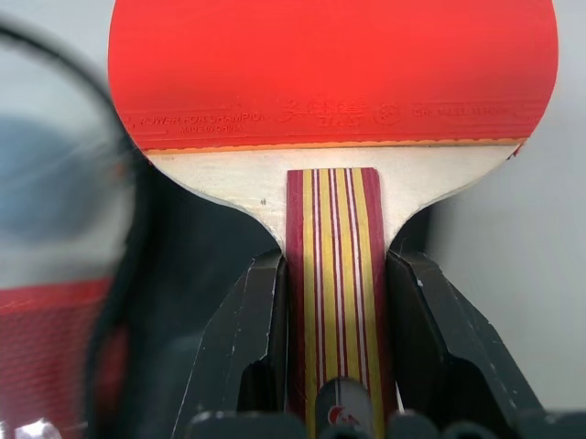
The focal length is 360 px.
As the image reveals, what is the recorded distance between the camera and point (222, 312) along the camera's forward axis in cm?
6.8

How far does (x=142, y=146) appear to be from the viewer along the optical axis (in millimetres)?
101

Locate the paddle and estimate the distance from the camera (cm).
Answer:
(330, 77), 10.0 cm

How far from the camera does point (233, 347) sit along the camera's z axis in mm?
61

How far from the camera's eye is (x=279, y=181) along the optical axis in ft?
0.323

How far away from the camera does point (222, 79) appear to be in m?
0.101

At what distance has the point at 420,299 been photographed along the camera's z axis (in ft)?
0.222

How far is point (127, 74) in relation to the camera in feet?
0.333

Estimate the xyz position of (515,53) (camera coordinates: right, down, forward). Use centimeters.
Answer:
(6.2, -4.5, 9.7)

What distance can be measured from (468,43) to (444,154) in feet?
0.101

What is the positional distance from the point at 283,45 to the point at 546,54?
7.2 cm

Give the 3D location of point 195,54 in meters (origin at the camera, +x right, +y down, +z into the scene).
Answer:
(-0.026, -0.046, 0.101)

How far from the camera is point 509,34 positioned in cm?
9.7
